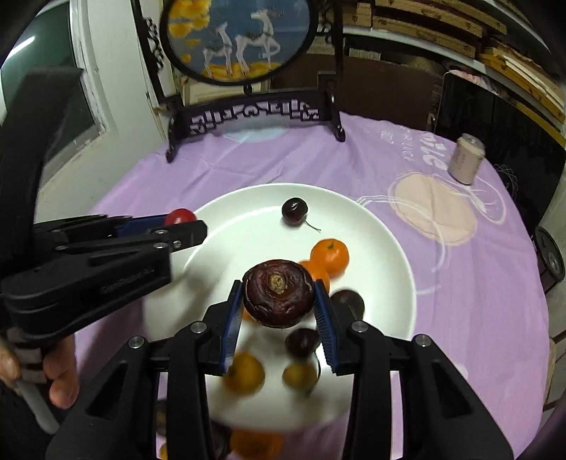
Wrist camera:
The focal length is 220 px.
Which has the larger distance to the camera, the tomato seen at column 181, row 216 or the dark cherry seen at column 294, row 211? The dark cherry.
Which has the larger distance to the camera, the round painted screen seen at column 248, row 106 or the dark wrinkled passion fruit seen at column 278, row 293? The round painted screen.
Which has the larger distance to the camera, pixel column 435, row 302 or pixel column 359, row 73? Pixel column 359, row 73.
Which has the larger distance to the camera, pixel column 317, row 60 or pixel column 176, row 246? Pixel column 317, row 60.
